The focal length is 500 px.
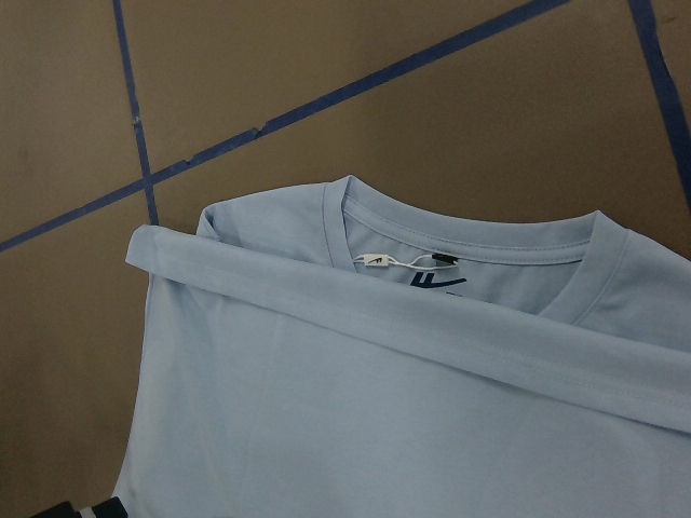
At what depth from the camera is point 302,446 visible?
348 mm

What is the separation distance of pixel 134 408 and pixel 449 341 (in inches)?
12.22

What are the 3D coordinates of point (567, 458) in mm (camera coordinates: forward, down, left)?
(272, 110, -120)

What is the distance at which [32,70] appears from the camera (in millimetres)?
538

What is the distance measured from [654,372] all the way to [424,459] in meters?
0.139

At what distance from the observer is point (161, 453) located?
0.407 meters

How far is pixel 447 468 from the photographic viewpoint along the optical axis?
302mm

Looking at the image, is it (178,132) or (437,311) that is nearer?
(437,311)

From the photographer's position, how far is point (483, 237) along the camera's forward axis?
1.009ft

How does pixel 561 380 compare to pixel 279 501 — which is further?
pixel 279 501

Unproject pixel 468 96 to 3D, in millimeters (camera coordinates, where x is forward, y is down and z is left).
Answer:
(317, -102, -77)

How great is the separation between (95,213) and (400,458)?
365mm

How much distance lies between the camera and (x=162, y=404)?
0.407m

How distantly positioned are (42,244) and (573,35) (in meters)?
0.519

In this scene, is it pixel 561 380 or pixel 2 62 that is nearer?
pixel 561 380

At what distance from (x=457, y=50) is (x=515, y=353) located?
19.3cm

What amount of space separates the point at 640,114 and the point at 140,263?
1.206 ft

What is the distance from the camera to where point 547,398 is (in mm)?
278

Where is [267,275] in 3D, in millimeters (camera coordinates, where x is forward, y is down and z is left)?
(355, 13, 57)

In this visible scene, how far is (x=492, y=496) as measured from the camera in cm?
29.0

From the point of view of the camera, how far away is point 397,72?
1.109ft

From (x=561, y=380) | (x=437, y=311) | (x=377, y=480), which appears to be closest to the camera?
(x=561, y=380)

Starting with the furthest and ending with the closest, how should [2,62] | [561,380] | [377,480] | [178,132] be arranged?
[2,62], [178,132], [377,480], [561,380]
